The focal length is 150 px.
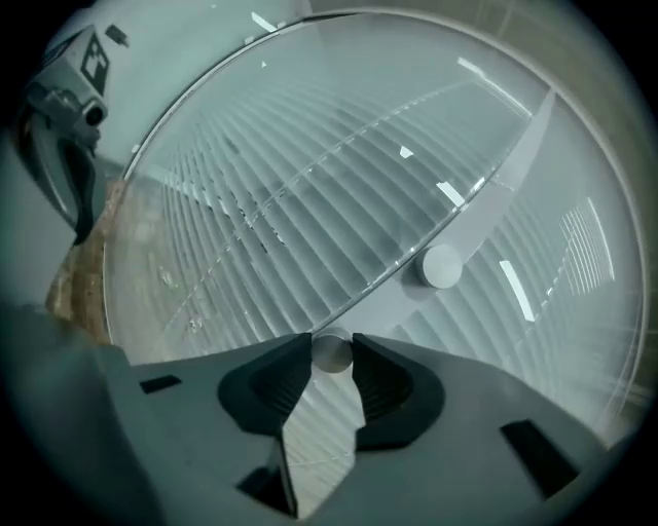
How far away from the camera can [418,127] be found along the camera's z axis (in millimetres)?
169
